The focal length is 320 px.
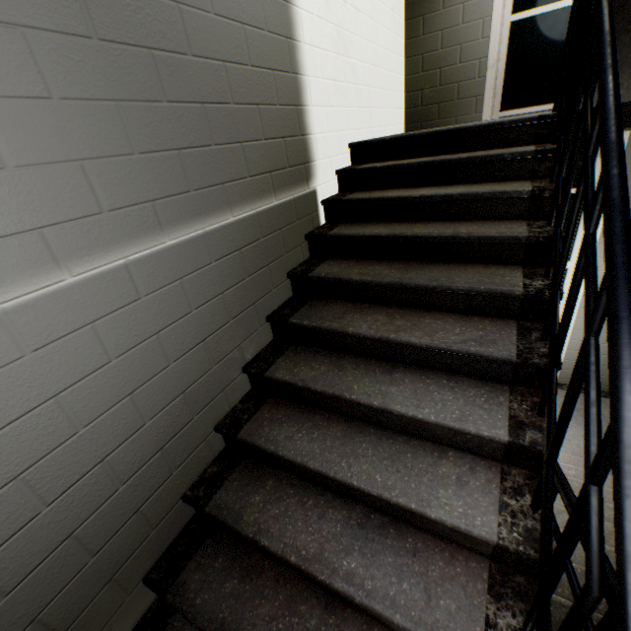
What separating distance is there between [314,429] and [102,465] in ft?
2.95

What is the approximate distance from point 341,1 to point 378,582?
3.49 metres

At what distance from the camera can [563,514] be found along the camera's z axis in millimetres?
2359

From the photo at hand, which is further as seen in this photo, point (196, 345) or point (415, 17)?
point (415, 17)

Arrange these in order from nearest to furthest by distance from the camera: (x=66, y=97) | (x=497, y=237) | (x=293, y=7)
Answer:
(x=66, y=97), (x=497, y=237), (x=293, y=7)

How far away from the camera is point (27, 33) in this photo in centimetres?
88

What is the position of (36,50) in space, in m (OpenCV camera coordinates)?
(-0.80, -0.76, 0.90)

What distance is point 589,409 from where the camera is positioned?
0.71 m

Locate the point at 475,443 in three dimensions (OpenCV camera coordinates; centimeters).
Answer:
(68, 54, 133)

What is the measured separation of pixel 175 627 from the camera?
1400 millimetres

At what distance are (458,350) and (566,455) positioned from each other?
322 centimetres

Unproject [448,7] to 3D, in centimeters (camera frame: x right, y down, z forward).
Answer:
(139, -323, 331)

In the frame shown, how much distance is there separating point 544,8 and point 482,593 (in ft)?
15.7

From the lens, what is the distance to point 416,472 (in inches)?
52.2

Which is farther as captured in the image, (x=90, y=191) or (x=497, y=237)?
(x=497, y=237)

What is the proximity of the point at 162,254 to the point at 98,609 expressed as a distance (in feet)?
4.77

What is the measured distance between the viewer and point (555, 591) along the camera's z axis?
5.67 ft

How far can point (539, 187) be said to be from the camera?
1.76m

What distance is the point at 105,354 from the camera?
117 centimetres

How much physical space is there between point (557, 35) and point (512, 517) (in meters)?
4.44

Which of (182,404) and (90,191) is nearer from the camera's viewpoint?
(90,191)

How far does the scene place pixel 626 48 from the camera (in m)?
1.47

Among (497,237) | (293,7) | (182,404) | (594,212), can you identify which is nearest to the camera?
(594,212)
